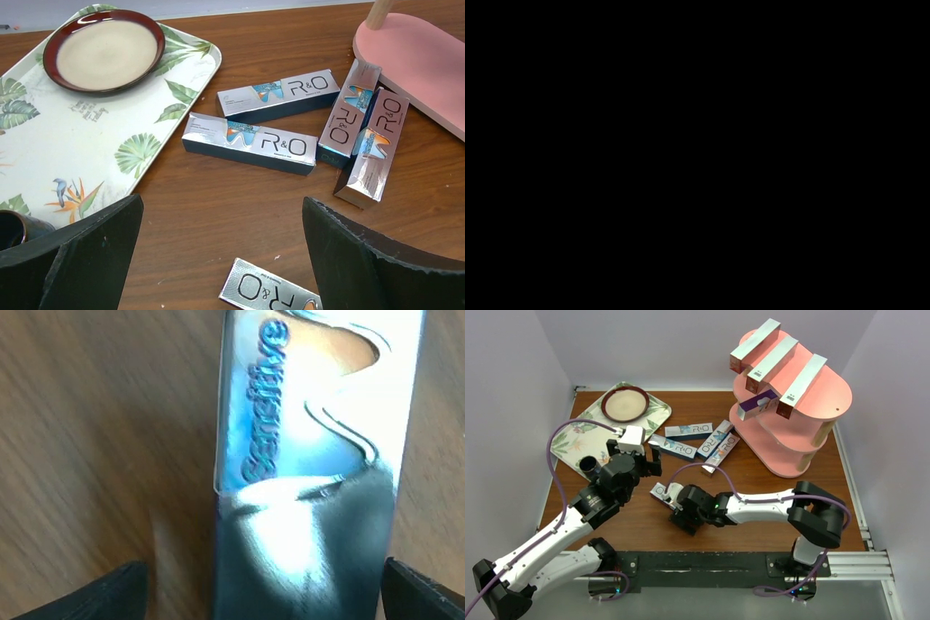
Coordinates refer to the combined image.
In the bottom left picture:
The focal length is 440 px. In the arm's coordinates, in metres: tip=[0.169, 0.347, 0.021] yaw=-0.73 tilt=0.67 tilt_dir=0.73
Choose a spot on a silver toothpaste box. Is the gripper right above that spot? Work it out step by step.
Silver toothpaste box: at (303, 465)
Spot straight below the gripper: (263, 570)
Gap right in the image ≈ 0.008 m
Gap up in the image ≈ 0.038 m
Image right, in the arm's axes = (cos(yaw), sin(yaw)) = (cos(-0.73), sin(-0.73)) = (0.745, -0.667)
Image up, in the arm's axes = (-sin(yaw), cos(yaw)) = (0.667, 0.745)
Move = gap right × image right + gap up × image up = 0.008 × (0.745, -0.667) + 0.038 × (0.667, 0.745) = (0.031, 0.023) m
Target = tip + move = (0.169, 0.347) + (0.031, 0.023) = (0.200, 0.370) m
Distance to move = √(0.031² + 0.023²) = 0.039 m
Lined up (within 0.02 m)? 0.039 ≥ 0.02, so no
